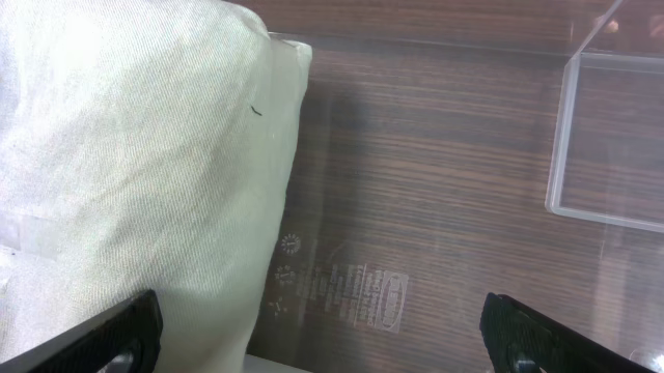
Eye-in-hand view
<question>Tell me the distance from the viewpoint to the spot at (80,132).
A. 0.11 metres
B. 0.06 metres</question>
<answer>A. 0.11 metres</answer>
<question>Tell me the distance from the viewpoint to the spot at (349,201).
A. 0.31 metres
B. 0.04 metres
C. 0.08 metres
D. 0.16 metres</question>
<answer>D. 0.16 metres</answer>
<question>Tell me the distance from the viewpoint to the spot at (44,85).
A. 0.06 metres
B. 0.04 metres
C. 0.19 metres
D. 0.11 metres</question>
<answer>D. 0.11 metres</answer>
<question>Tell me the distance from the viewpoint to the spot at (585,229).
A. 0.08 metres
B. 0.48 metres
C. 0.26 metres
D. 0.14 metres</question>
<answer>D. 0.14 metres</answer>
